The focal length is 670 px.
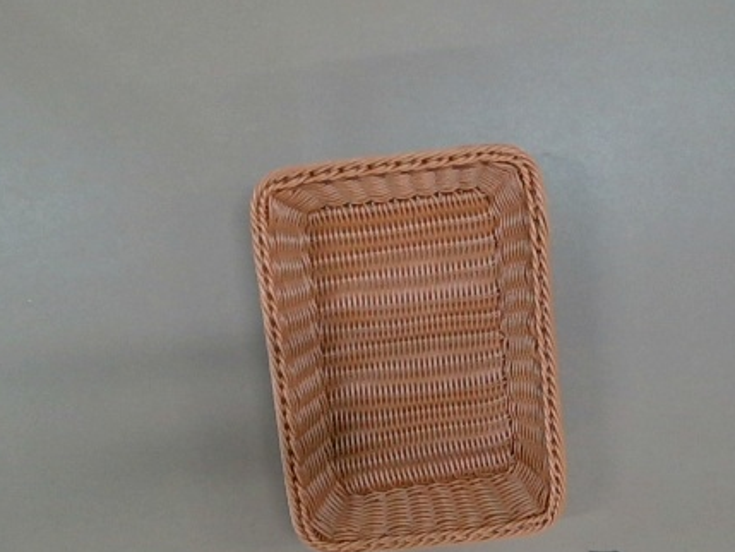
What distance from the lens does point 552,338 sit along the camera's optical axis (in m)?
0.553

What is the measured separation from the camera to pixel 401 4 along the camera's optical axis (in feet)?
1.977

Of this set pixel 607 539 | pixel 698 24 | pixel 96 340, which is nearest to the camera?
pixel 698 24

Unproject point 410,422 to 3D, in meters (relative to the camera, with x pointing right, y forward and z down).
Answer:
(0.041, 0.623, 0.139)

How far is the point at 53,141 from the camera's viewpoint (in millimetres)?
646

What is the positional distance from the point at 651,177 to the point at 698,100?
0.258ft

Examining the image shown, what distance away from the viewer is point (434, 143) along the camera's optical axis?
0.607 meters

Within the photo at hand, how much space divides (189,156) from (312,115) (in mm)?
119

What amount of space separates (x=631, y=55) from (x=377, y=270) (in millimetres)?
297

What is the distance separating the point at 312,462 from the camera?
23.71 inches

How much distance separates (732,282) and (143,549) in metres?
0.626

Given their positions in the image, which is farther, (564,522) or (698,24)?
(564,522)

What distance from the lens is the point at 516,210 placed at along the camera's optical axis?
1.855ft

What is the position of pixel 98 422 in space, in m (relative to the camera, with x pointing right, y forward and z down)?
(-0.258, 0.660, 0.143)

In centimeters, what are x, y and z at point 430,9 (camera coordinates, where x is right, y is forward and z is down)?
(5.7, 60.0, -23.5)

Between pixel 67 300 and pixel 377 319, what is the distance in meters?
0.294

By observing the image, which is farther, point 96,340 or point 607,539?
point 96,340

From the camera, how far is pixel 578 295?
0.601 meters

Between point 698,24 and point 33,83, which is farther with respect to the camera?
point 33,83

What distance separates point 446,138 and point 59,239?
372mm

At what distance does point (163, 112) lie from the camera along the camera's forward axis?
2.076 ft

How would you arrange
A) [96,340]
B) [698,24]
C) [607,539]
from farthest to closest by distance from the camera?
1. [96,340]
2. [607,539]
3. [698,24]

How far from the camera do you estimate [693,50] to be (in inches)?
22.69
